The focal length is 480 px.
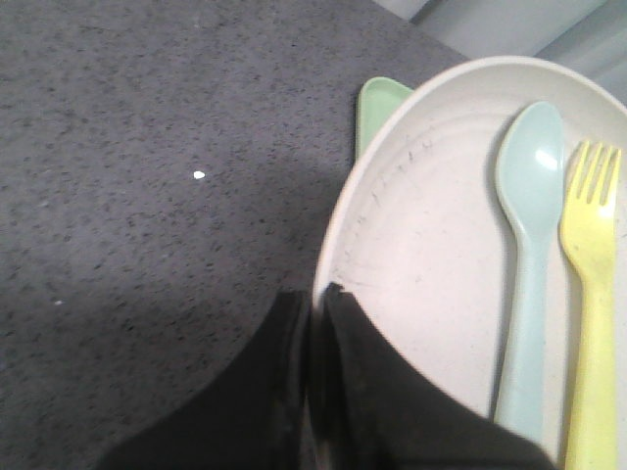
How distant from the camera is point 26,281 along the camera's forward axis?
0.733 ft

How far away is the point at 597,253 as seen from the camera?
20.5cm

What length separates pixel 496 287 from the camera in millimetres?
186

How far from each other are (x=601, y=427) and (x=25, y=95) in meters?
0.310

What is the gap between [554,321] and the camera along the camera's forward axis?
19.8 centimetres

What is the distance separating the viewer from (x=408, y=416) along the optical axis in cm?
6.5

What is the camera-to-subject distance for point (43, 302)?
223mm

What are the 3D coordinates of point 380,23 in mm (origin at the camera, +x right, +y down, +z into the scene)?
(65, -185, 472)

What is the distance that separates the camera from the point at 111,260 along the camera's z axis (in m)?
0.247

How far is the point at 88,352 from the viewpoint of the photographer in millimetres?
225

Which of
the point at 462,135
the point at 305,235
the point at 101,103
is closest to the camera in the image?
the point at 462,135

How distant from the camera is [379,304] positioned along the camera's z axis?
15.7 centimetres

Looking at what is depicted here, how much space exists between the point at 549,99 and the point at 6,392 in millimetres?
255

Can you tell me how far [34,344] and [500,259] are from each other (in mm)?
203

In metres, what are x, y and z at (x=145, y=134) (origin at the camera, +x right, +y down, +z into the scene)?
(-0.100, -0.047, 0.287)

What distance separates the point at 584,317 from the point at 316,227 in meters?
0.172

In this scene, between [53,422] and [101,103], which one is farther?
[101,103]

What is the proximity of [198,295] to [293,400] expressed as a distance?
0.193 meters

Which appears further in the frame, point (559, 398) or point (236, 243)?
point (236, 243)

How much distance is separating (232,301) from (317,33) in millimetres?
252

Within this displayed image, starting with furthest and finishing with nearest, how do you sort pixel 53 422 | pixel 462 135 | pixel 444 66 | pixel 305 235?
pixel 444 66
pixel 305 235
pixel 53 422
pixel 462 135

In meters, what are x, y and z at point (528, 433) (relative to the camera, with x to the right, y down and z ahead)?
(0.077, 0.079, 0.173)
